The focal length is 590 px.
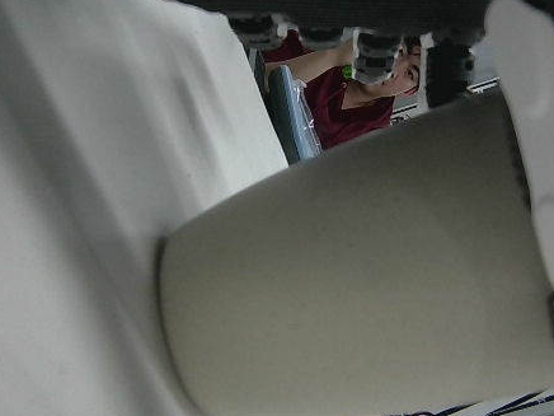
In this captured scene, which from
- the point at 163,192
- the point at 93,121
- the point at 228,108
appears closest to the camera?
the point at 93,121

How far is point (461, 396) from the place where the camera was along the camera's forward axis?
0.403 feet

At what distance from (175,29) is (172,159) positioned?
0.274ft

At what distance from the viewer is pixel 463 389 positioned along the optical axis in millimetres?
121

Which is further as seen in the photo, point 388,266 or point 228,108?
point 228,108

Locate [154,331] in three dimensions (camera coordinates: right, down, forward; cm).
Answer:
(-2.9, 2.9, 14.5)

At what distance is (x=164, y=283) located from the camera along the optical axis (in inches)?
5.88

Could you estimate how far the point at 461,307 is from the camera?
0.109 metres

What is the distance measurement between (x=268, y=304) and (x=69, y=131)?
58 millimetres

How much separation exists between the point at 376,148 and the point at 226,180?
0.147 m

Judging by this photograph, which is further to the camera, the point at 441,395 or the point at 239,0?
the point at 441,395

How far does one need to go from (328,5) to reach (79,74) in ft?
0.265

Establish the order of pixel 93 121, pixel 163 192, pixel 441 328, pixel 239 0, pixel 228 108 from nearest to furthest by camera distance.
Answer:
pixel 239 0
pixel 441 328
pixel 93 121
pixel 163 192
pixel 228 108

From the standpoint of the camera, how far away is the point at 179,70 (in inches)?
9.48

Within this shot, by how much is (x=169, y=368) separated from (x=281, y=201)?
5.1 centimetres

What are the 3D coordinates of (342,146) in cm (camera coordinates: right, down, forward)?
(1.5, -1.4, 13.5)

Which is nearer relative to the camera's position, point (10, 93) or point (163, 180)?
point (10, 93)

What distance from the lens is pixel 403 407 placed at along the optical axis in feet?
0.429

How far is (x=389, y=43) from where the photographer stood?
0.153 meters

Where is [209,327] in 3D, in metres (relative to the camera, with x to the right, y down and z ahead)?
(-0.015, 0.027, 0.138)

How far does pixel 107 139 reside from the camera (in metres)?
0.150

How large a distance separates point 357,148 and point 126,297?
61 millimetres

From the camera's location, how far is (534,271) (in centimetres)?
10.3
